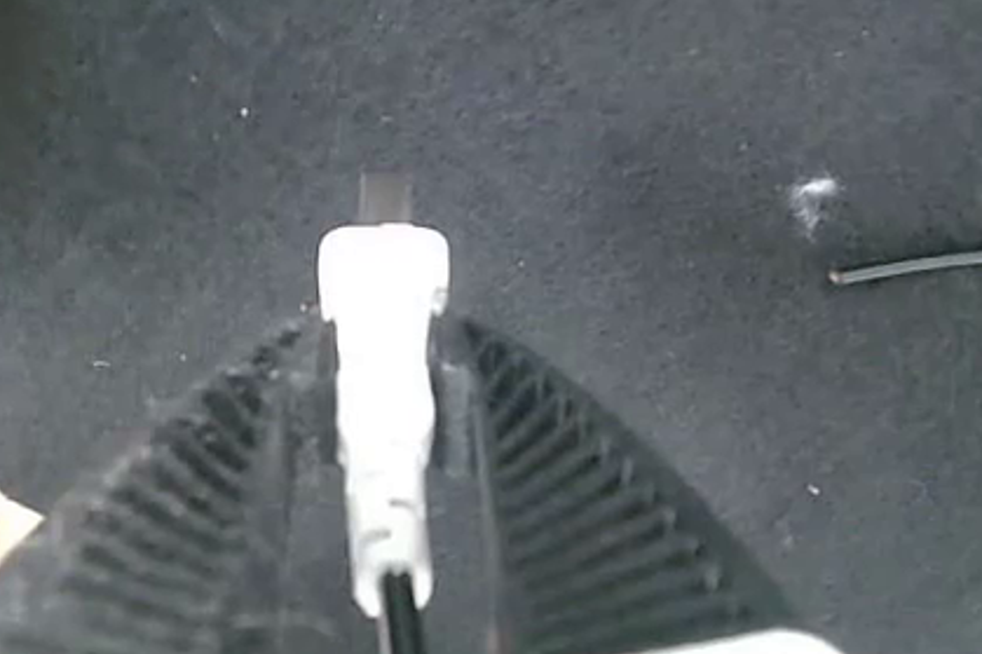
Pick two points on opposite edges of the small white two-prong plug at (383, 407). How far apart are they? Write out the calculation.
Real span ~ 4.2 cm
Edges: (383, 223), (383, 575)
Apparent span = 575 - 223 = 352 px
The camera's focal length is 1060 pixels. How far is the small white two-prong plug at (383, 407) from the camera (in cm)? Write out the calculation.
Distance = focal length * real span / apparent span = 1060 * 4.2 / 352 = 12.6 cm
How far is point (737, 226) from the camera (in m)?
0.21
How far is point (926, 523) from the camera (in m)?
0.24
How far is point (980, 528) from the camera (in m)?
0.24
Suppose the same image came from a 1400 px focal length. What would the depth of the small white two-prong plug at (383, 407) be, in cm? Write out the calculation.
Distance = focal length * real span / apparent span = 1400 * 4.2 / 352 = 16.7 cm
